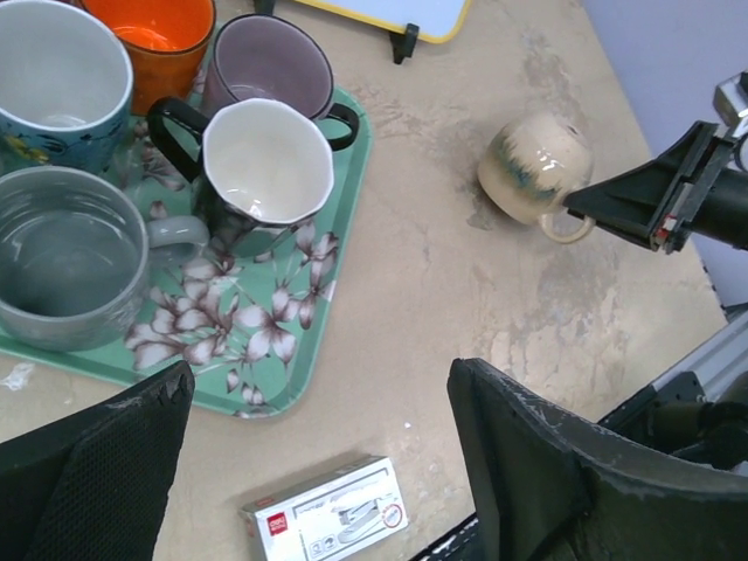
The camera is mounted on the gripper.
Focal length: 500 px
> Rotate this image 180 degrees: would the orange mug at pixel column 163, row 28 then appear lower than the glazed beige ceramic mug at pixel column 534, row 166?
yes
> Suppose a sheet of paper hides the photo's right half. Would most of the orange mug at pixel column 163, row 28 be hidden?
no
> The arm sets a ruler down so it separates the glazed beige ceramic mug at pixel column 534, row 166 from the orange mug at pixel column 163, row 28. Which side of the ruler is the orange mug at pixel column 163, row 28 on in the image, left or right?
left
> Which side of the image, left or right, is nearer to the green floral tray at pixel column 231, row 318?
left
